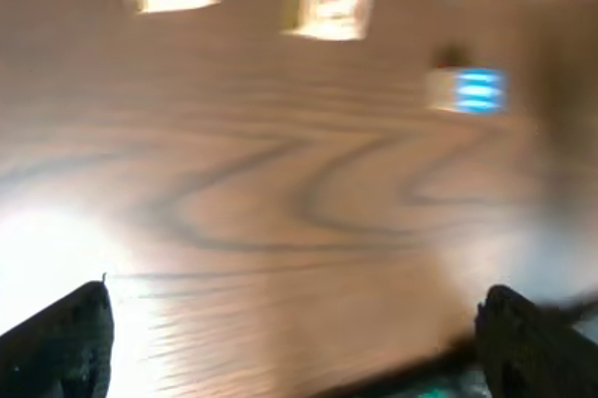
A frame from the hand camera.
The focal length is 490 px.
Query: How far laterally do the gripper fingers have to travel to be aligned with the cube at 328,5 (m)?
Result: right by 0.018 metres
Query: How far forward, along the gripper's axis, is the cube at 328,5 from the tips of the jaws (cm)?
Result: 21.3 centimetres
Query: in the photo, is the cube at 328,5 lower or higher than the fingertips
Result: higher
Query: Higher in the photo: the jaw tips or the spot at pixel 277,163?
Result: the spot at pixel 277,163
